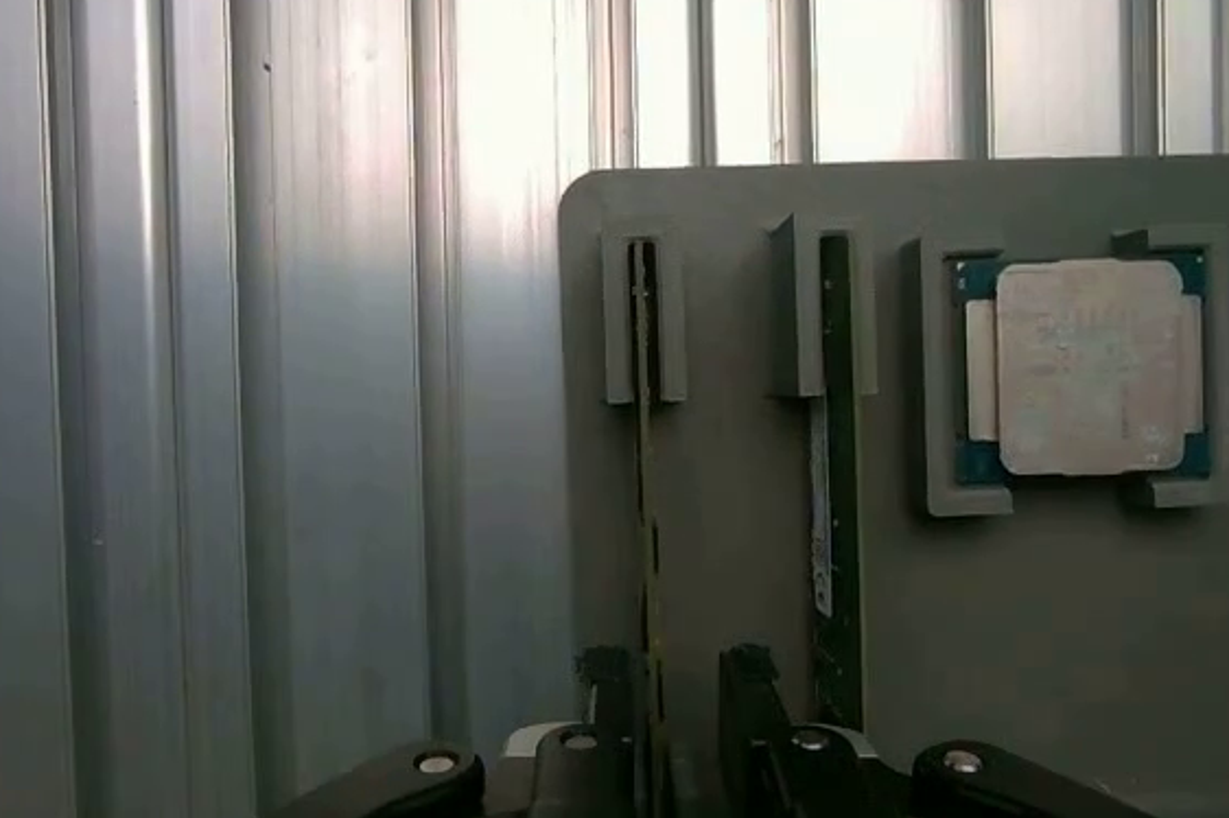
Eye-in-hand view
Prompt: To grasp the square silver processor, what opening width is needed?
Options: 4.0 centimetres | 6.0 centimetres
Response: 4.0 centimetres

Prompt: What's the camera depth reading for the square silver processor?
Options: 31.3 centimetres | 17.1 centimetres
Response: 17.1 centimetres

